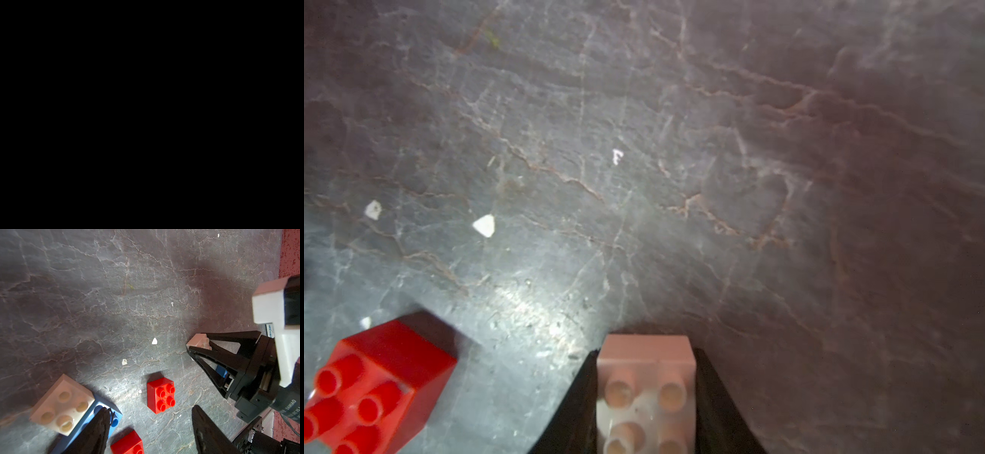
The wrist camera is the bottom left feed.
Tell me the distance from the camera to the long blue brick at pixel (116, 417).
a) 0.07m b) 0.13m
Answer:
b
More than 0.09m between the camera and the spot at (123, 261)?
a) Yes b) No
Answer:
a
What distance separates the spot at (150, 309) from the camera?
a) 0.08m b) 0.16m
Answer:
b
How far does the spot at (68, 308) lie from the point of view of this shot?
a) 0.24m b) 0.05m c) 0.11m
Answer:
c
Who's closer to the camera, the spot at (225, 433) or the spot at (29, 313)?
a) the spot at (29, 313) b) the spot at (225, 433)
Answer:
a
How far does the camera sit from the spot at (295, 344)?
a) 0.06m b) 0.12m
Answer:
b
